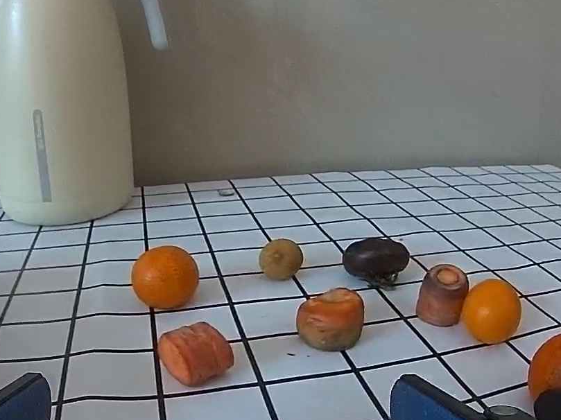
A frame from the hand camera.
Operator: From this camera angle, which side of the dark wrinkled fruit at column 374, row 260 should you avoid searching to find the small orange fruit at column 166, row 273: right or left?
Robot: right
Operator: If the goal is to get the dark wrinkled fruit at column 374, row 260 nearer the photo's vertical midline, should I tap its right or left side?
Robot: right
